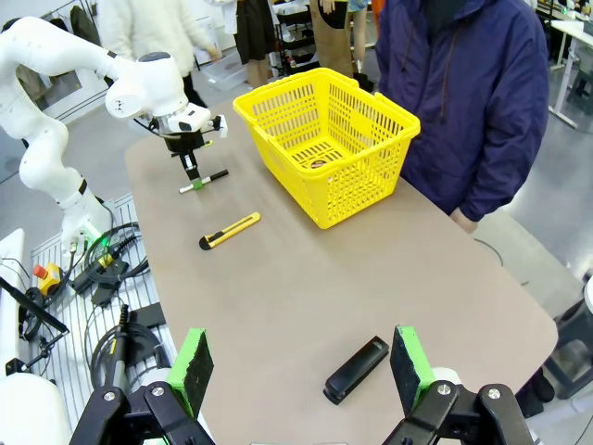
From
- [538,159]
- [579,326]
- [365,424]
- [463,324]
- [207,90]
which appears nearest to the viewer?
[365,424]

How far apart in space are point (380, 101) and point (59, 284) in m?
1.006

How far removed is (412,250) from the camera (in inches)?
24.53

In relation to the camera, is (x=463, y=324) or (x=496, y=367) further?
(x=463, y=324)

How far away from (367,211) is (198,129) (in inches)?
15.69

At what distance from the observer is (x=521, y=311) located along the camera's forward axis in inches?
19.75

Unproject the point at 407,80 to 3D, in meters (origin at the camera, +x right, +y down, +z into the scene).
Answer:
(0.252, -0.342, 0.685)

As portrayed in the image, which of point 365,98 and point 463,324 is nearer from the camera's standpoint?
point 463,324

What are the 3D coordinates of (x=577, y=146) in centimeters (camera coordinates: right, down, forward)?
(238.7, -71.0, 206.4)

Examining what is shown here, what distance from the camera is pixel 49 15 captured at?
2489 mm

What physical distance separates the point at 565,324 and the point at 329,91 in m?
1.291

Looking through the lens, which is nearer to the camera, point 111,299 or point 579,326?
point 111,299

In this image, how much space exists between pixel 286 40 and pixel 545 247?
2707 mm

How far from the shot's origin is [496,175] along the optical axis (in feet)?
2.058

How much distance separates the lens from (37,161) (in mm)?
667

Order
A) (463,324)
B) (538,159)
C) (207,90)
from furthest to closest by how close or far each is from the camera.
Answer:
(207,90)
(538,159)
(463,324)

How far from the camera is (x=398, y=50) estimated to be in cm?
66.4

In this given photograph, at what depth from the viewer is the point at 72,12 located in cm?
255.8

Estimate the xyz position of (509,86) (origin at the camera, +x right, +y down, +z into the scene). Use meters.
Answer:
(0.399, -0.270, 0.501)

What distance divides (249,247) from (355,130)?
0.365 m

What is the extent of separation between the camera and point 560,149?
6.777ft

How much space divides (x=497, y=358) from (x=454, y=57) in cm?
55.8

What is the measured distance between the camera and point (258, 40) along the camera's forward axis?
209.4 centimetres
